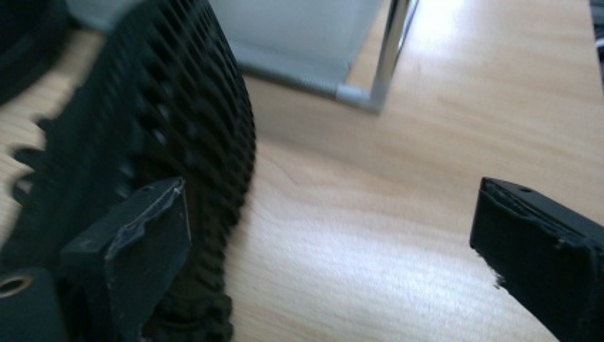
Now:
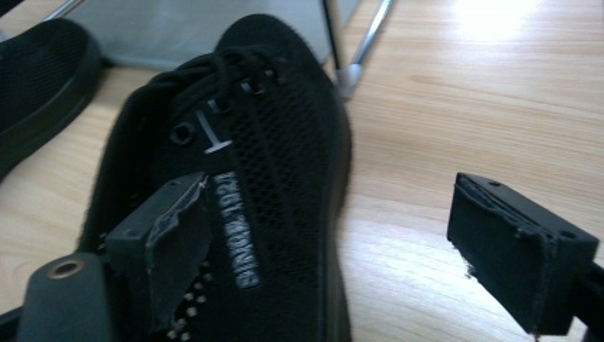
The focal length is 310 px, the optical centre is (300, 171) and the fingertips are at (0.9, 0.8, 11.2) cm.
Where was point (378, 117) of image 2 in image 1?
[409, 135]
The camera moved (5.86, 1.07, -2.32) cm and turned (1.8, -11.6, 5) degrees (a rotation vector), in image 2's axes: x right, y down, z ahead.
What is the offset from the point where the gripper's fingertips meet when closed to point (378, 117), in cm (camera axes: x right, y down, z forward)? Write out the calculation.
In image 1: (409, 135)
Lens distortion: small
Corrected for the turn = (409, 135) rotated by (-1.8, 11.6, -5) degrees = (482, 129)
Parallax in x = 482 − 378 = 104 px
Pixels from centre = 482 − 300 = 182 px
Depth = (focal length × move right − pixels from centre × move ahead) ÷ parallax = (310 × 5.86 − 182 × (-2.32)) ÷ 104 = (1816.6 − (-422.24)) ÷ 104 = 2238.84 ÷ 104 = 21.5 cm
Right of the camera = (x − centre x) × depth ÷ focal length = (378 − 300) × 21.5 ÷ 310 = 5.4 cm
Down from the camera = (y − centre y) × depth ÷ focal length = (117 − 171) × 21.5 ÷ 310 = -3.7 cm
From the fingertips = (right, down, depth) − fingertips = (5.4, -3.7, 21.5) − (0.9, 0.8, 11.2) = (4.5, -4.5, 10.3) cm
Between the fingers? no
